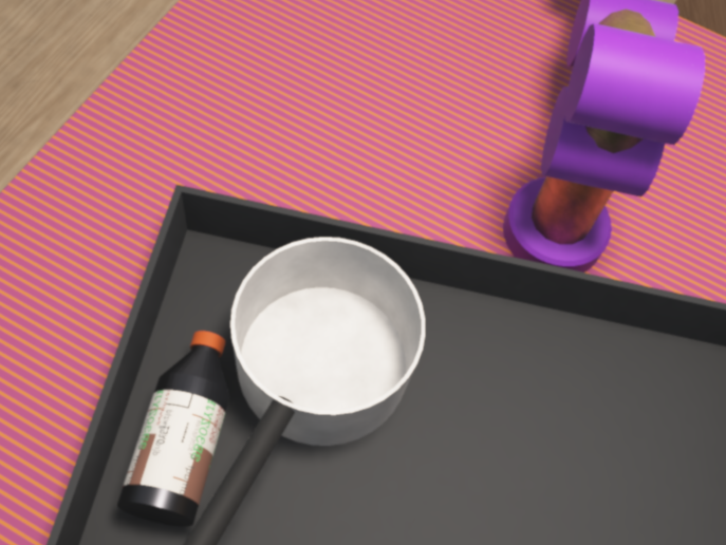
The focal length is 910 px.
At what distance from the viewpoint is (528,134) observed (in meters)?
1.04

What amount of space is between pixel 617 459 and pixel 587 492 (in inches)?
1.82

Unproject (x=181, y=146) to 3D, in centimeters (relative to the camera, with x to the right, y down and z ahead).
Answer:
(-19.7, -13.7, 99.1)

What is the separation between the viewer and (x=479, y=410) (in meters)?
0.88

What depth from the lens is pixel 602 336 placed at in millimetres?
924

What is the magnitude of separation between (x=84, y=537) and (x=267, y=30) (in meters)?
0.60

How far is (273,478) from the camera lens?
82.8 centimetres

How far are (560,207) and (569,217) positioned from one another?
0.01 metres

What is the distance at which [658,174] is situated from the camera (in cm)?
103.0

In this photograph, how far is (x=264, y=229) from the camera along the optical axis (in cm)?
90.8

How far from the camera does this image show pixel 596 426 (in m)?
0.88

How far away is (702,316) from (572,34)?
0.33 meters

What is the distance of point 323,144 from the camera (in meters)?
1.01

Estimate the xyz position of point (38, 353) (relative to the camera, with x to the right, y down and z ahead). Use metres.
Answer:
(-0.306, 0.076, 0.867)

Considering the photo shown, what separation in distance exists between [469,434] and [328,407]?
5.36 inches

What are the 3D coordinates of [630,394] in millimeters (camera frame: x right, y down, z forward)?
(263, 120, 897)

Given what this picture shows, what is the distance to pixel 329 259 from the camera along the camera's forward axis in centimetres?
86.9

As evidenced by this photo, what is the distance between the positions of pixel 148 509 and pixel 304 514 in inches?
5.46
